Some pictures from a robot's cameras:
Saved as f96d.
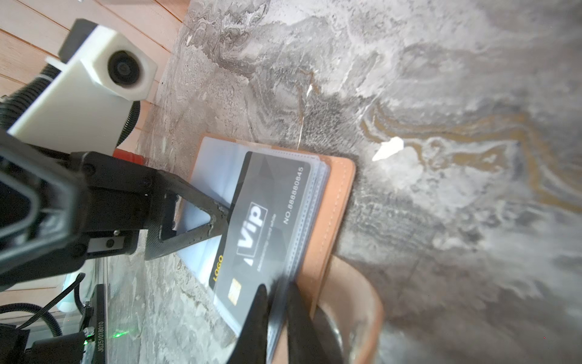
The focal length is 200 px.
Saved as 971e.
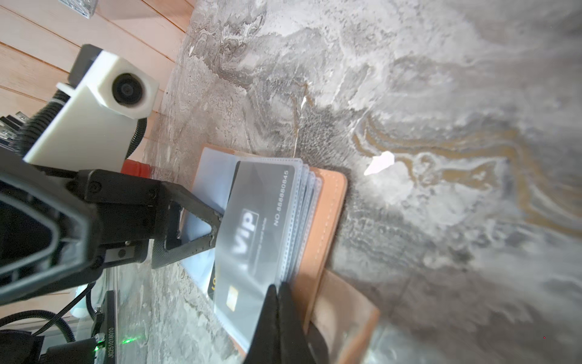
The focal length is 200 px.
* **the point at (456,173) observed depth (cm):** 6.8
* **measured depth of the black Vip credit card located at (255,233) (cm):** 11.4
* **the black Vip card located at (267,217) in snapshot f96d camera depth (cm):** 11.0
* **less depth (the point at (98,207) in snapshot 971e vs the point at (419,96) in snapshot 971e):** point at (419,96) in snapshot 971e
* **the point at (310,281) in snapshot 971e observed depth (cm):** 8.9
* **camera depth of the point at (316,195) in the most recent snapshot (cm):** 9.7
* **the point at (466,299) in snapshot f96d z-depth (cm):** 6.2
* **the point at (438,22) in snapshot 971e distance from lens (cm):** 8.2
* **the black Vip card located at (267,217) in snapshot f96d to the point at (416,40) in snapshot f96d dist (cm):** 10.4
